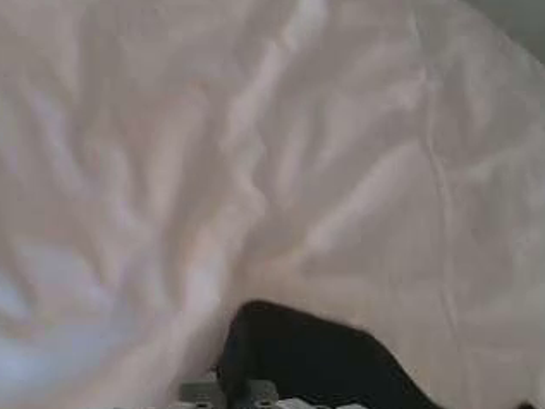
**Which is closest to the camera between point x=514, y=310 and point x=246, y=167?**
point x=246, y=167

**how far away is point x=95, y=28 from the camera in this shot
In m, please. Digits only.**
0.485

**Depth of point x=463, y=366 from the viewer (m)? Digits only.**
0.487

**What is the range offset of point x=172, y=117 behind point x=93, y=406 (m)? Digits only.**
0.195

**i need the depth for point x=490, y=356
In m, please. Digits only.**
0.515

